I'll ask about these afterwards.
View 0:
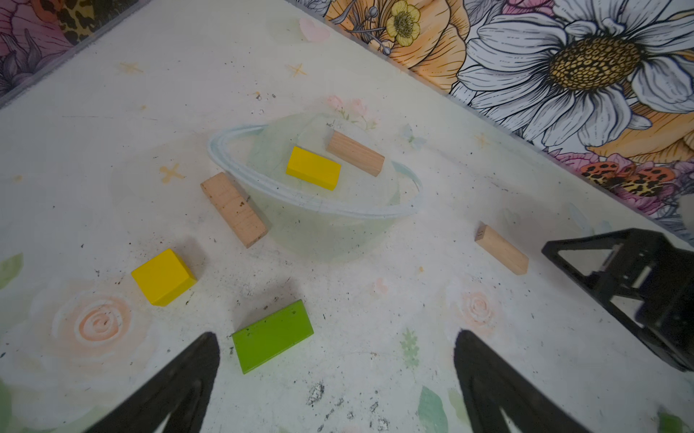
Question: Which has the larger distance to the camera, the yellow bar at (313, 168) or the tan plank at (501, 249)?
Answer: The tan plank.

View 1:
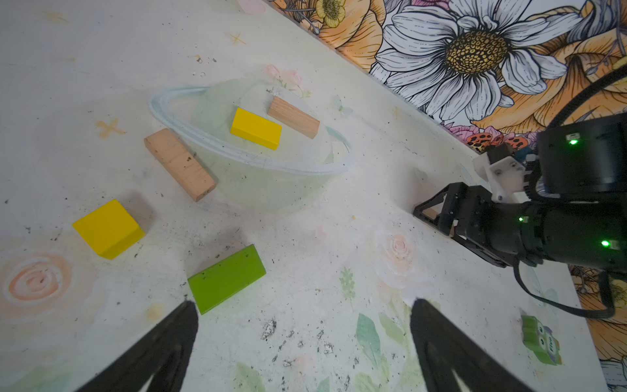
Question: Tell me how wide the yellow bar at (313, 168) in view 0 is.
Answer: About 3.4 centimetres.

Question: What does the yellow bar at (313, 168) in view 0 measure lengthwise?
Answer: About 6.0 centimetres.

